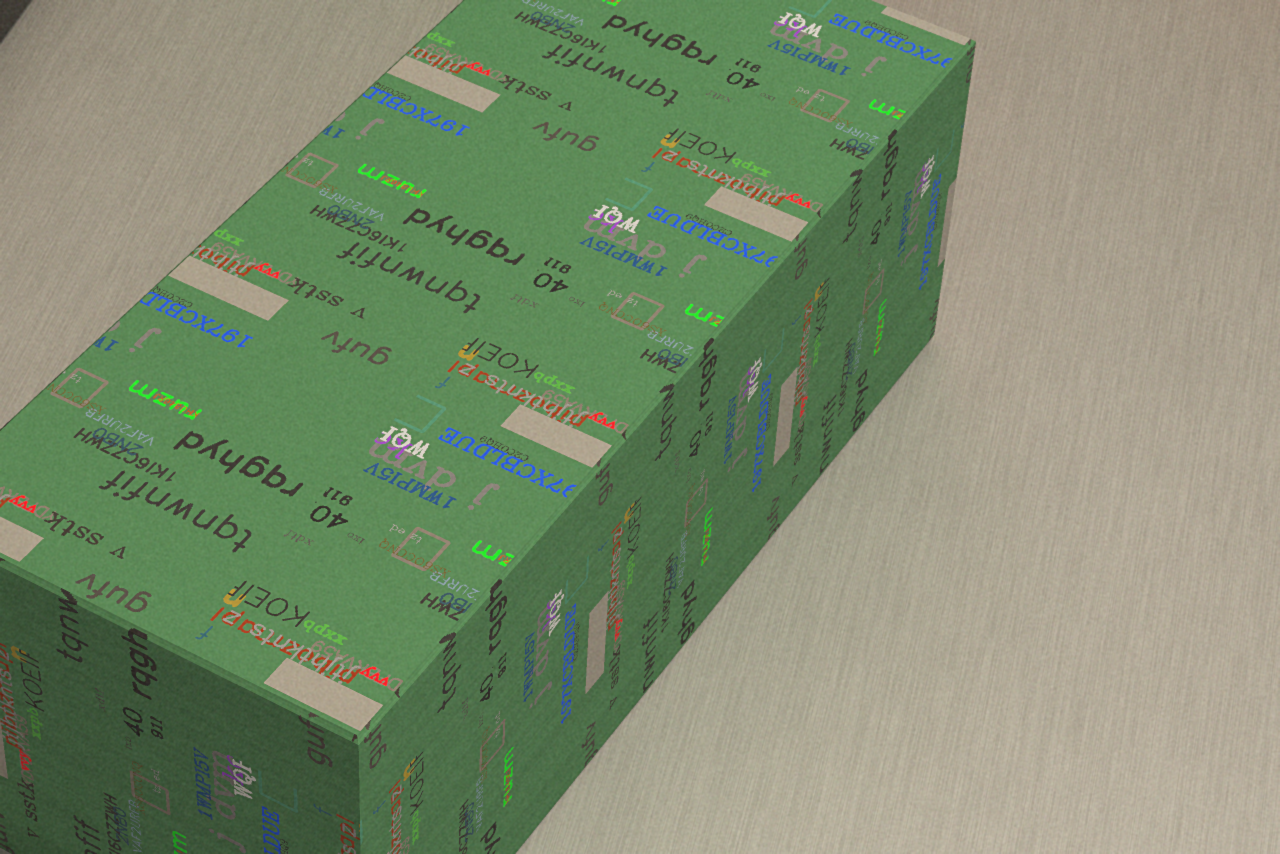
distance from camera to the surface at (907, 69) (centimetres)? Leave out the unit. 57.3
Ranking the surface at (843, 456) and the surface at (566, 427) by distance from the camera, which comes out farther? surface at (843, 456)
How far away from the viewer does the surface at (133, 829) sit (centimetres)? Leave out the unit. 50.8
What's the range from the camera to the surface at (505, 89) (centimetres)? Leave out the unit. 56.5
